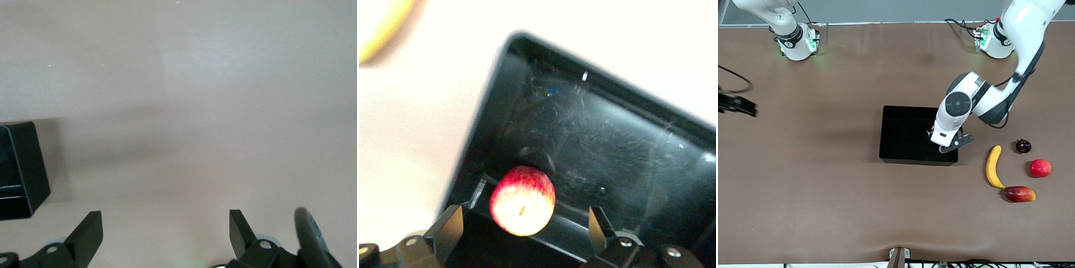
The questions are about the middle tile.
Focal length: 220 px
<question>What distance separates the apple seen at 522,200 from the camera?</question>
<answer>222 mm</answer>
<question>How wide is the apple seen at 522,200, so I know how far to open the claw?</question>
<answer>66 mm</answer>
